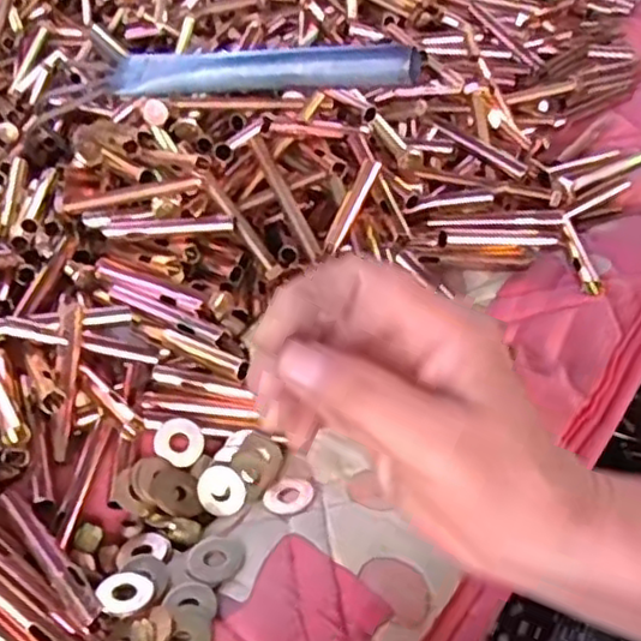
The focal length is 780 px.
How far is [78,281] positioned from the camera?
1.544 ft

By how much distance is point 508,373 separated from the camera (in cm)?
24.0

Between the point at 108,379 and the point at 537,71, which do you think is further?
the point at 537,71

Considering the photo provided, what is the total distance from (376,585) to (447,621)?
1.28 inches

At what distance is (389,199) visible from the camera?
0.48m

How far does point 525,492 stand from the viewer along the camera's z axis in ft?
0.73

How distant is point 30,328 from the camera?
1.344 ft

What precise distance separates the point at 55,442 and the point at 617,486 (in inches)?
10.33

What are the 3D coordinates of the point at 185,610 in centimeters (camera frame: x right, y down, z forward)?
(-5.6, 12.1, 31.2)

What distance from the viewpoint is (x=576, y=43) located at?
746mm

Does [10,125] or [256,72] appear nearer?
[256,72]

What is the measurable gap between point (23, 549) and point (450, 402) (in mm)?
208

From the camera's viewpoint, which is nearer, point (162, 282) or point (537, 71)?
point (162, 282)

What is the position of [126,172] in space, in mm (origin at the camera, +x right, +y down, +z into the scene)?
(-124, -94, 501)

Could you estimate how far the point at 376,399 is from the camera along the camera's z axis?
0.740 feet

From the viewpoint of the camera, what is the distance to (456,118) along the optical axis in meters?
0.57

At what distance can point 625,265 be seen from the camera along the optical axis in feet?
1.56

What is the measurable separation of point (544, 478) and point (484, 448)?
23mm

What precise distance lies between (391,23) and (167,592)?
0.50 metres

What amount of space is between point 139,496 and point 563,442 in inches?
8.59

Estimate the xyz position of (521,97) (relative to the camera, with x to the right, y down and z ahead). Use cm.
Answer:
(15.3, -16.9, 62.5)

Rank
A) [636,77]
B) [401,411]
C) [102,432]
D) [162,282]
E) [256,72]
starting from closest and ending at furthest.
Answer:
[401,411], [102,432], [162,282], [256,72], [636,77]

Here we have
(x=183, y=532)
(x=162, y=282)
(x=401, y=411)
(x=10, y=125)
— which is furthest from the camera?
(x=10, y=125)
